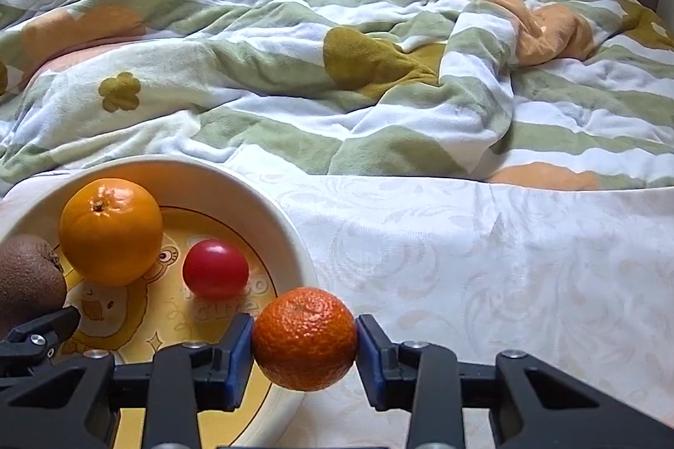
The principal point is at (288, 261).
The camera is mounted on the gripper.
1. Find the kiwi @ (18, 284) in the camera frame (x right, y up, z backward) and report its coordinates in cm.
(-13.5, -3.2, -18.4)
